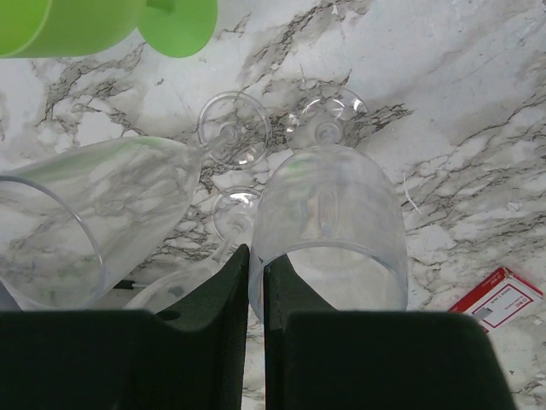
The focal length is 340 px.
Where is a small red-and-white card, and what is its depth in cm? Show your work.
Position in the image: (505, 294)
Edge pixels: (480, 283), (510, 319)
Apparent size = sqrt((510 - 480)**2 + (319 - 283)**2) = 47 px
True size ~ 4.1 cm
Distance = focal length * true size / apparent size = 340 * 4.1 / 47 = 29.7 cm
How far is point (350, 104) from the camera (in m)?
0.27
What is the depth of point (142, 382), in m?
0.03
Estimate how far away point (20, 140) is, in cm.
35.3
